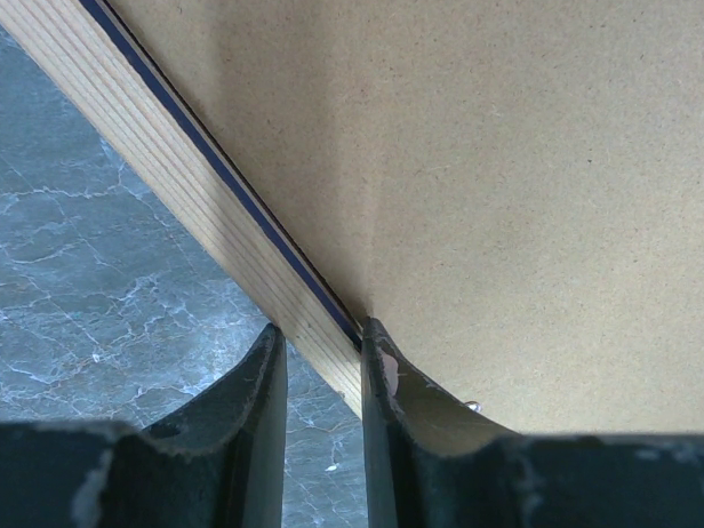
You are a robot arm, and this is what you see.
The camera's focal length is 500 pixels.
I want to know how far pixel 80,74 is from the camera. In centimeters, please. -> 10.8 cm
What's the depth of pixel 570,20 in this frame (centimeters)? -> 11.4 cm
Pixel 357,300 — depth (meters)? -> 0.155 m
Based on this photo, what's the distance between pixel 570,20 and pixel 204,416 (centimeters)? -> 11.4 cm
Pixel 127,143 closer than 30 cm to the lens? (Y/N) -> Y
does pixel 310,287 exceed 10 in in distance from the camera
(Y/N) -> N
